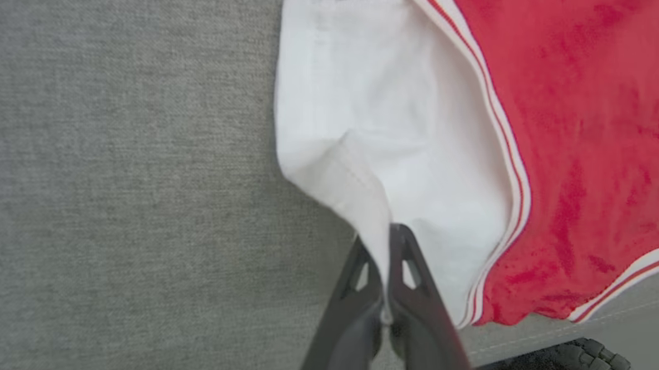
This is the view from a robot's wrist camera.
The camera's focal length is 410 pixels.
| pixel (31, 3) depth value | 13 centimeters |
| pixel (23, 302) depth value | 13 centimeters |
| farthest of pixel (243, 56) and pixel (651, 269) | Pixel (651, 269) |
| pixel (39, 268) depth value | 13 centimeters |
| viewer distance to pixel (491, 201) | 16 centimeters |
